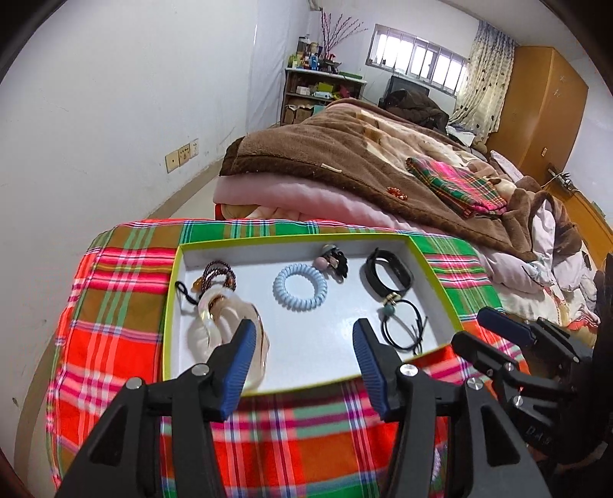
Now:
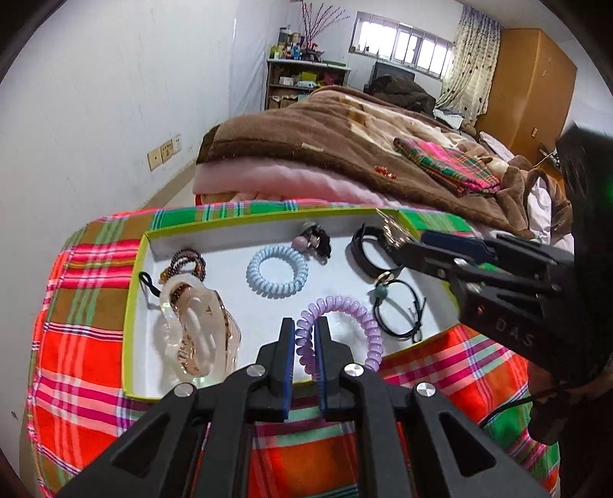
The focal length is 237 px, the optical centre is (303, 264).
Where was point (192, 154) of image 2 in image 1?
[208, 158]
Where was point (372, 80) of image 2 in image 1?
[387, 94]
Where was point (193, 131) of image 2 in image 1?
[210, 135]
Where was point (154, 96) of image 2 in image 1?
[174, 100]
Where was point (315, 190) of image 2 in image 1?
[332, 209]
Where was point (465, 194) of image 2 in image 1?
[472, 216]
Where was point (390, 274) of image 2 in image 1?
[397, 295]
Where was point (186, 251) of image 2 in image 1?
[217, 263]
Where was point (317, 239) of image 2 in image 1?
[336, 261]
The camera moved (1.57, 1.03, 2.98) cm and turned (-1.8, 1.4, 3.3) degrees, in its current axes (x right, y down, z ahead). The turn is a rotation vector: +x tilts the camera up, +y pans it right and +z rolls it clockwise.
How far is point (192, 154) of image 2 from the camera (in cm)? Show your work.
Match in image 1: (208, 158)
Lens distortion: too large to triangulate
Depth by eye: about 111.7 cm
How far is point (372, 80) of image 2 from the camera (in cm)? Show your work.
Match in image 1: (387, 94)
Lens distortion: too large to triangulate
Depth by eye: about 168.0 cm
